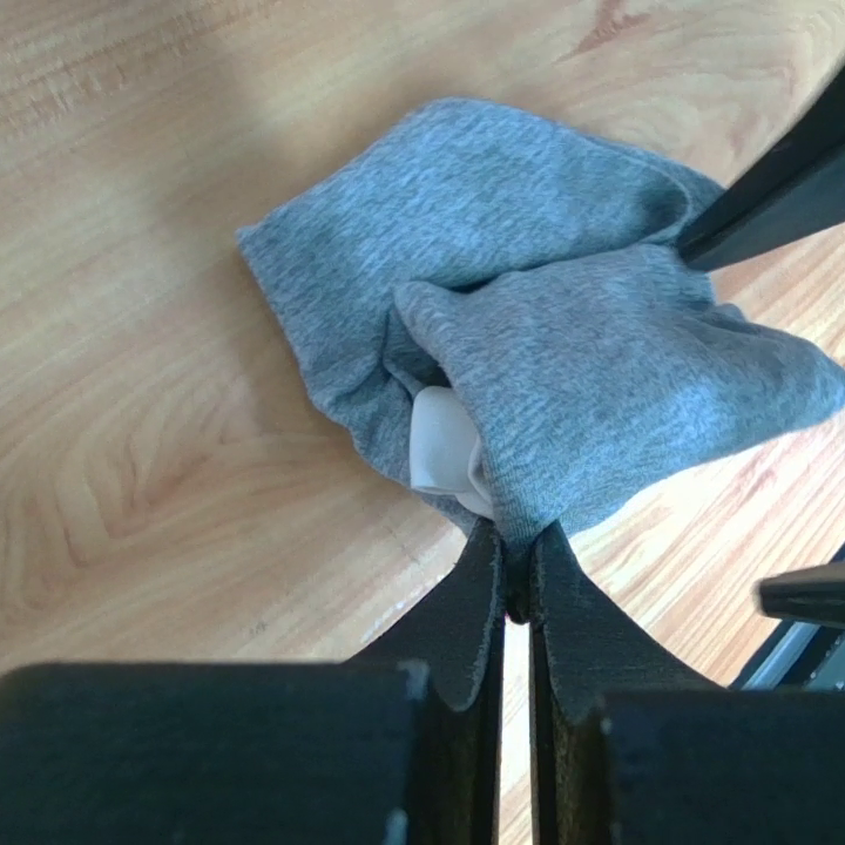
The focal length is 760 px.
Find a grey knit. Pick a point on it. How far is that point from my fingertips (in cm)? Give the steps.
Where the fingertips would meet: pixel (520, 527), depth ≈ 14.9 cm
Grey knit: pixel (470, 271), depth ≈ 14.4 cm
Forward = object depth - fingertip depth = 14.4 - 14.9 = -0.5 cm
Right of the fingertips ≈ -1.0 cm
Down from the fingertips ≈ -4.9 cm
Straight-line distance = sqrt(forward^2 + right^2 + down^2) = sqrt((-0.5)^2 + (-1.0)^2 + (-4.9)^2) = 5.0 cm
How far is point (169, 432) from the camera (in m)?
0.13
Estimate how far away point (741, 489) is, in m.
0.24
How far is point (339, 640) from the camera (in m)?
0.16
